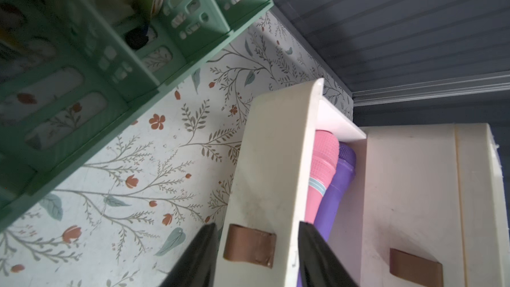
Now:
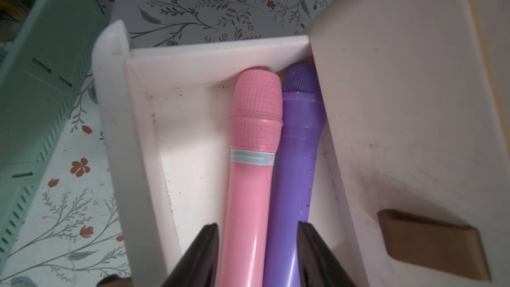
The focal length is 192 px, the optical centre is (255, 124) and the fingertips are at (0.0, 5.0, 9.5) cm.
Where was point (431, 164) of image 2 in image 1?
[426, 229]
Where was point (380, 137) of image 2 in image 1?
[400, 207]
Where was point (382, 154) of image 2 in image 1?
[398, 216]
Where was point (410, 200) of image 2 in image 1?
[409, 245]
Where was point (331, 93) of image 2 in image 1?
[373, 172]
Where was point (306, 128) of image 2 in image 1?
[341, 184]
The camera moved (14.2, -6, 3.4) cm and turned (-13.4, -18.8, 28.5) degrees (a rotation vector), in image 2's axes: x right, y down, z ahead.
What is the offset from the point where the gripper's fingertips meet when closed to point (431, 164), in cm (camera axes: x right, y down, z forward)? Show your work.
Same point in image 1: (426, 229)
Lens distortion: small
With the camera's turn undone = (426, 229) rotated by (13.4, 18.8, -28.5) degrees = (614, 64)
Disparity in x = 614 − 431 = 183 px
Pixels from centre = 614 − 255 = 359 px
Depth = (focal length × move right − pixels from centre × move ahead) / disparity = (192 × 14.2 − 359 × 3.4) / 183 = (2726.4 − 1220.6) / 183 = 1505.8 / 183 = 8.2 cm
Right of the camera = (x − centre x) × depth / focal length = (431 − 255) × 8.2 / 192 = 7.5 cm
Down from the camera = (y − centre y) × depth / focal length = (164 − 124) × 8.2 / 192 = 1.7 cm
Offset = (right, down, depth) − fingertips = (7.5, 1.7, 8.2) − (0.0, 5.0, 9.5) = (7.5, -3.3, -1.3) cm
If I closed now, would that point be between the fingertips? no
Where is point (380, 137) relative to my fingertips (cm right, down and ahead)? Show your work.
Same point in image 1: (400, 207)
Lens distortion: small
With the camera's turn undone = (400, 207) rotated by (13.4, 18.8, -28.5) degrees = (551, 56)
Disparity in x = 551 − 380 = 171 px
Pixels from centre = 551 − 255 = 296 px
Depth = (focal length × move right − pixels from centre × move ahead) / disparity = (192 × 14.2 − 296 × 3.4) / 171 = (2726.4 − 1006.4) / 171 = 1720 / 171 = 10.1 cm
Right of the camera = (x − centre x) × depth / focal length = (380 − 255) × 10.1 / 192 = 6.6 cm
Down from the camera = (y − centre y) × depth / focal length = (137 − 124) × 10.1 / 192 = 0.7 cm
Offset = (right, down, depth) − fingertips = (6.6, 0.7, 10.1) − (0.0, 5.0, 9.5) = (6.6, -4.3, 0.6) cm
If I closed now, would that point be between the fingertips? no
